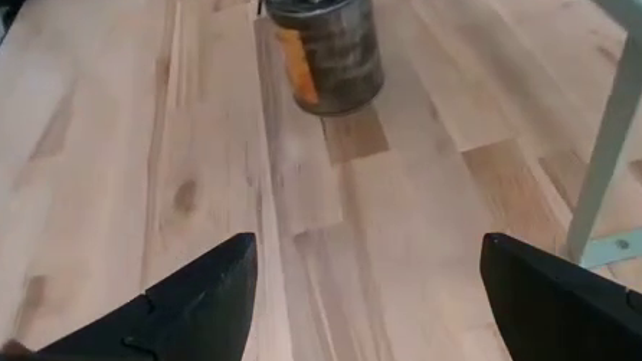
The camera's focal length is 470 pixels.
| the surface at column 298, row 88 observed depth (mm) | 358 |
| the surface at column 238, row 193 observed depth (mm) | 335 |
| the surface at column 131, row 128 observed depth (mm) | 409 |
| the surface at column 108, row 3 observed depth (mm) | 584 |
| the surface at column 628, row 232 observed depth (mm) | 252 |
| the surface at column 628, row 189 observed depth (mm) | 270 |
